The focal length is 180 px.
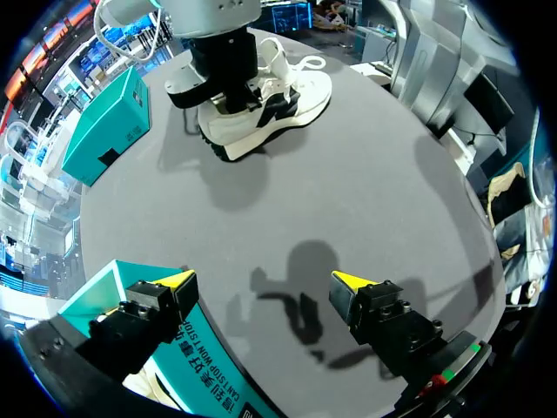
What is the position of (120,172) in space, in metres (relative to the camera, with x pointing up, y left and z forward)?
(0.096, 0.409, 0.363)

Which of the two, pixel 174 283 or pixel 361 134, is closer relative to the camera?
pixel 174 283

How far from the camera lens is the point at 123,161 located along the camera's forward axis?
0.376 metres

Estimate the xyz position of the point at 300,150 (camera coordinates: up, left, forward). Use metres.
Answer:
(0.103, -0.049, 0.313)

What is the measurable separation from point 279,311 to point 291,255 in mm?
83

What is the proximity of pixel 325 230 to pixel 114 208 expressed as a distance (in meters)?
0.470

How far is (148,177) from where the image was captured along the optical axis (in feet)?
1.113

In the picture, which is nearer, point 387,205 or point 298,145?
point 387,205

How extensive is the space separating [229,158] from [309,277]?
0.776 feet

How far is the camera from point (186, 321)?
18.7cm

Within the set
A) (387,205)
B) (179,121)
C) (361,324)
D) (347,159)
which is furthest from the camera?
(179,121)

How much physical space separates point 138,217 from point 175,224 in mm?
107

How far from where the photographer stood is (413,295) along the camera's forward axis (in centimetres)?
20.7

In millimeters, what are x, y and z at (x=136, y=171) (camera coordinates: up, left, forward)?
(89, 332, 352)

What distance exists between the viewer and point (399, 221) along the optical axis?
0.822 ft

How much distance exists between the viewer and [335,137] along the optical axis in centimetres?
31.5

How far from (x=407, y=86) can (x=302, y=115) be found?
587 millimetres

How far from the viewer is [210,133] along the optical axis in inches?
10.45

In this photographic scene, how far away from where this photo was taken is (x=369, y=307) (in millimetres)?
61

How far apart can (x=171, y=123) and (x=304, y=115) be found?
13.11 inches

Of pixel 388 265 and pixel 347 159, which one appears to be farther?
pixel 347 159

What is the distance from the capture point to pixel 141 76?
0.625 meters

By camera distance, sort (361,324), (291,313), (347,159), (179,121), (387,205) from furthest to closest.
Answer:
(179,121) > (347,159) > (387,205) > (291,313) > (361,324)
